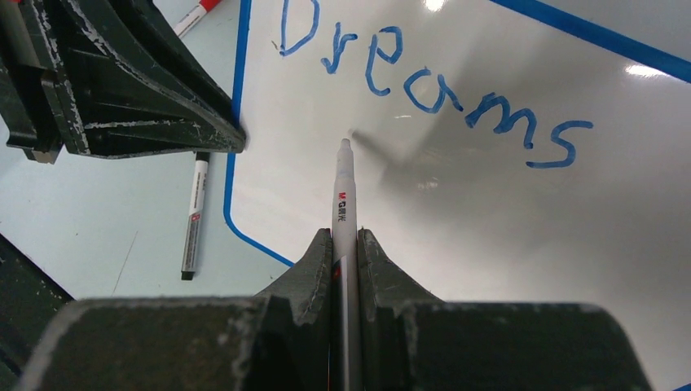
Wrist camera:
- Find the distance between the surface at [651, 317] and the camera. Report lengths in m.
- 0.173 m
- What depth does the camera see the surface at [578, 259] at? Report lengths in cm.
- 17.3 cm
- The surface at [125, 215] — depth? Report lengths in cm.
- 30.2 cm
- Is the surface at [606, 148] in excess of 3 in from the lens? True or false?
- true
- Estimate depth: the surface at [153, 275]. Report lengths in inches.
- 11.4 in
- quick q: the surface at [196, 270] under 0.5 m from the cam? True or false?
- true
